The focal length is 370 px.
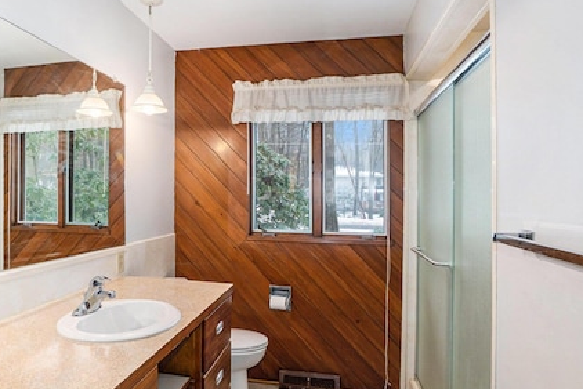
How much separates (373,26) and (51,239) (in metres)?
2.23

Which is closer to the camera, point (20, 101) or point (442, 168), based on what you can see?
point (20, 101)

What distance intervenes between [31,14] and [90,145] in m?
0.61

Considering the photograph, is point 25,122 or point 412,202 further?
point 412,202

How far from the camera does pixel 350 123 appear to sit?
8.73 feet

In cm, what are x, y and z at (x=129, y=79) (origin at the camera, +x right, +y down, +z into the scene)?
(-97, -68, 209)

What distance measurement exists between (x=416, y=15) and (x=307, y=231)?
148cm

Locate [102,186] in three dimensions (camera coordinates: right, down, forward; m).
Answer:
(-1.01, -0.04, 1.86)

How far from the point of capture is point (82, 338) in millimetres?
1098

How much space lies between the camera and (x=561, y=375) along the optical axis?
0.83 metres

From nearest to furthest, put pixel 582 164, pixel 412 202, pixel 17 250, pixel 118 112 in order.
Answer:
pixel 582 164 → pixel 17 250 → pixel 118 112 → pixel 412 202

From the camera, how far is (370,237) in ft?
8.60

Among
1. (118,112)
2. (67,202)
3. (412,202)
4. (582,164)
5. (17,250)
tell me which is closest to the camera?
(582,164)

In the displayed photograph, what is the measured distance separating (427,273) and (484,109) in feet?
3.68

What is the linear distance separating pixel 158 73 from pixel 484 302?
226cm

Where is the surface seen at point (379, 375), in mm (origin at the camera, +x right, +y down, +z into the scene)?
(571, 1225, 2555)

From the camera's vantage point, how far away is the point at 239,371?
2.19 m

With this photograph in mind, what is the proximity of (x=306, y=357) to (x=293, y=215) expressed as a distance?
100cm

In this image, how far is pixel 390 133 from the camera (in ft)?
8.55

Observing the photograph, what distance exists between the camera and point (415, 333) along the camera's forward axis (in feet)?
8.25

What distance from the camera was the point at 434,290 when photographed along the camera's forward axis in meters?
2.09

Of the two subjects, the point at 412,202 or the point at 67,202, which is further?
the point at 412,202

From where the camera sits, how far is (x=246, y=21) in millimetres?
2302
